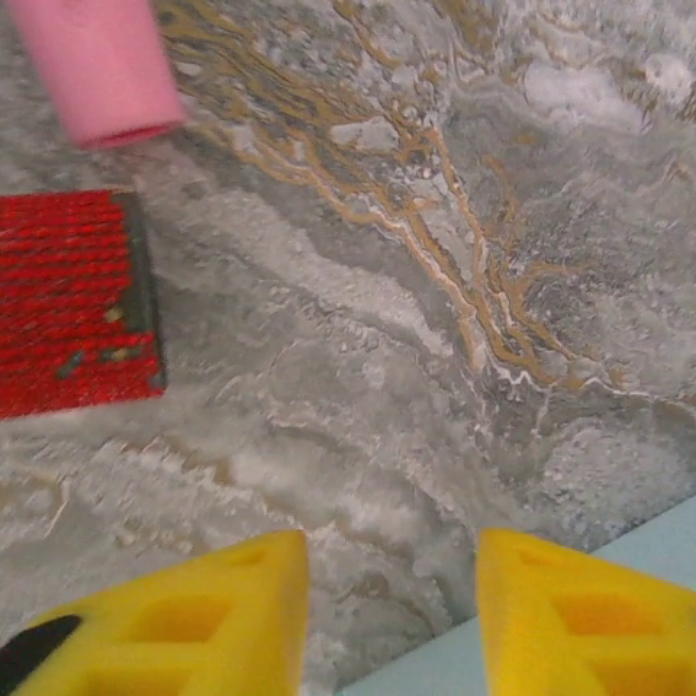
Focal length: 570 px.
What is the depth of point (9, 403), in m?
0.09
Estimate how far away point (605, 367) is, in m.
0.17
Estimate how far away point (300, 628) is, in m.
0.08
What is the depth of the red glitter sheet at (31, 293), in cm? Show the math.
Actual size ~ 3.5 cm
Edges: (27, 196), (38, 412)
Size in the image = sqrt((38 - 27)**2 + (412 - 196)**2) = 216 px
Depth = focal length * actual size / size in the image = 570 * 3.5 / 216 = 9.2 cm
